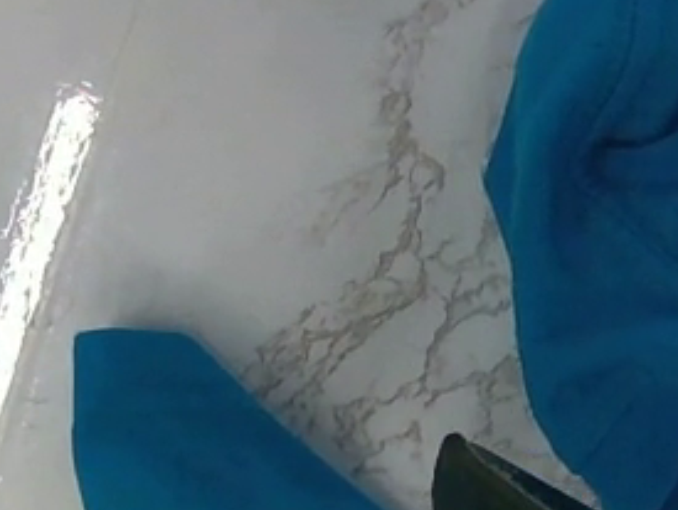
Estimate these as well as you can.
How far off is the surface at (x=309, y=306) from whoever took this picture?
22.0 centimeters
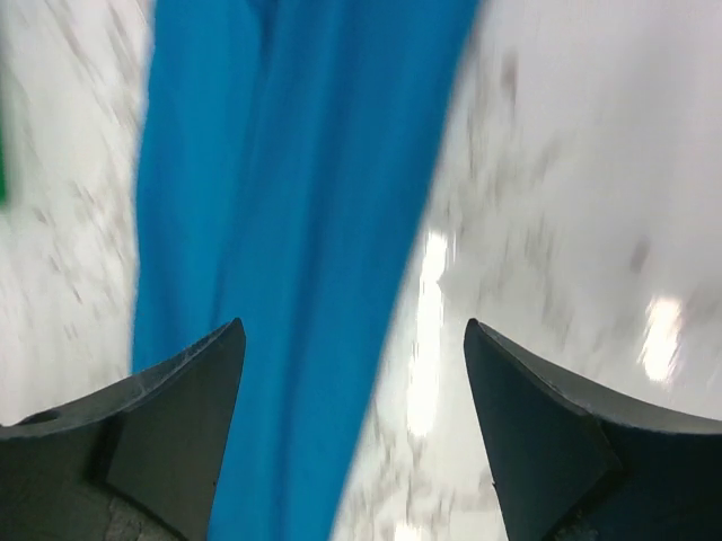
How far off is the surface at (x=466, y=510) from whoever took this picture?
22.6 centimeters
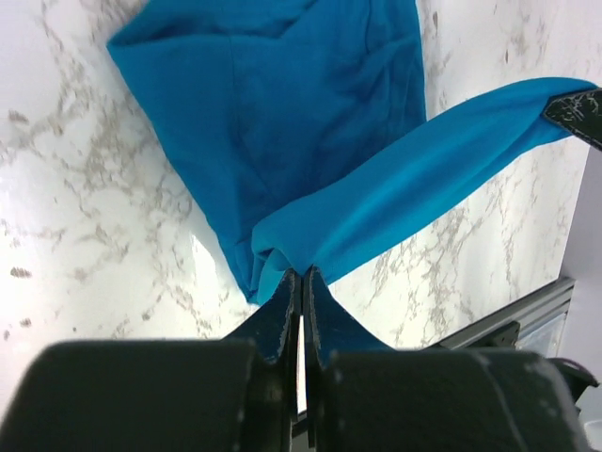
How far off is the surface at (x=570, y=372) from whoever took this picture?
46.2 centimeters
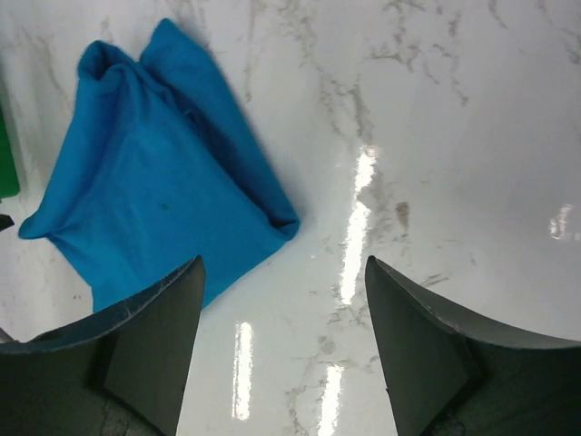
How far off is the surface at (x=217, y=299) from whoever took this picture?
28.8 centimeters
